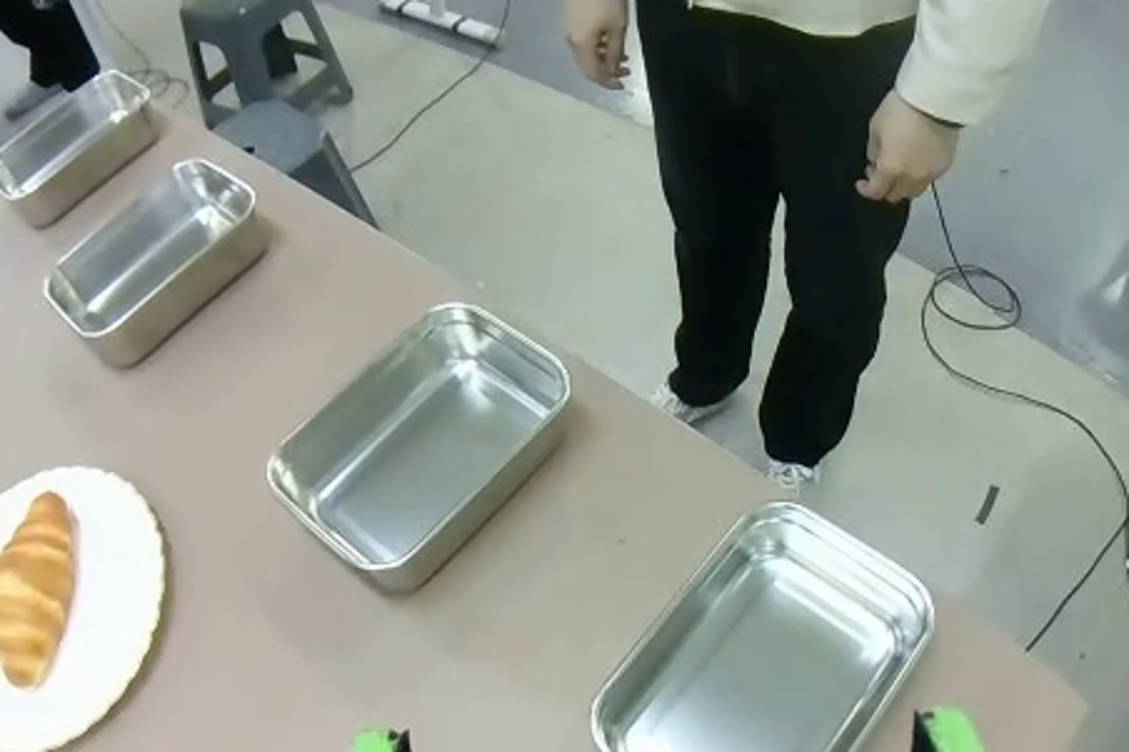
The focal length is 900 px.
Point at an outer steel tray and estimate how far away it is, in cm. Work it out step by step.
Location: (755, 688)
Edges: (672, 604), (858, 744)
Size in pixels = sqrt((858 - 672)^2 + (744 - 604)^2) = 233 px
Actual size ≈ 13.7 cm
Depth = focal length * actual size / size in pixels = 900 * 13.7 / 233 = 52.9 cm
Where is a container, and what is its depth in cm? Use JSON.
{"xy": [141, 308], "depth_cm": 62.5}
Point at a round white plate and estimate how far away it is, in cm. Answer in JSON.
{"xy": [6, 720], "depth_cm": 50.8}
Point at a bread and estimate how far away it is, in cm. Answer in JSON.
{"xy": [33, 570], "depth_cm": 52.7}
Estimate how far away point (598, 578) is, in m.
0.560
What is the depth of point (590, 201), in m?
2.032
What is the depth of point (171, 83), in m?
2.463
